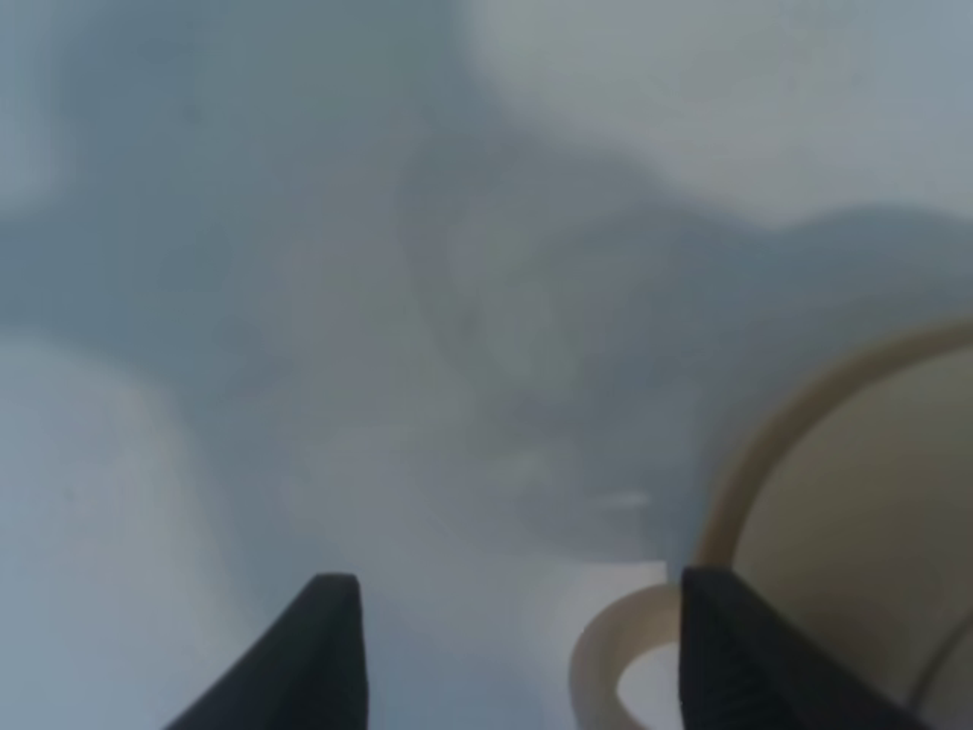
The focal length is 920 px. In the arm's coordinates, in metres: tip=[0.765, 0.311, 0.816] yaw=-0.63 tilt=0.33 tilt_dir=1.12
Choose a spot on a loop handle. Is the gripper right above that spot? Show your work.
Loop handle: at (593, 676)
Spot straight below the gripper: (531, 474)
Offset right in the picture ≈ 0.014 m
Offset up in the picture ≈ -0.046 m
Picture right, in the arm's axes = (cos(yaw), sin(yaw)) = (cos(-0.63), sin(-0.63)) = (0.808, -0.589)
Picture up, in the arm's axes = (-sin(yaw), cos(yaw)) = (0.589, 0.808)
Move = offset right × picture right + offset up × picture up = 0.014 × (0.808, -0.589) + (-0.046) × (0.589, 0.808) = (-0.016, -0.045) m
Goal = tip + move = (0.765, 0.311) + (-0.016, -0.045) = (0.749, 0.266) m
Length of the move = √((-0.016)² + (-0.045)²) = 0.048 m
Lined up (within 0.02 m)? 0.048 ≥ 0.02, so no
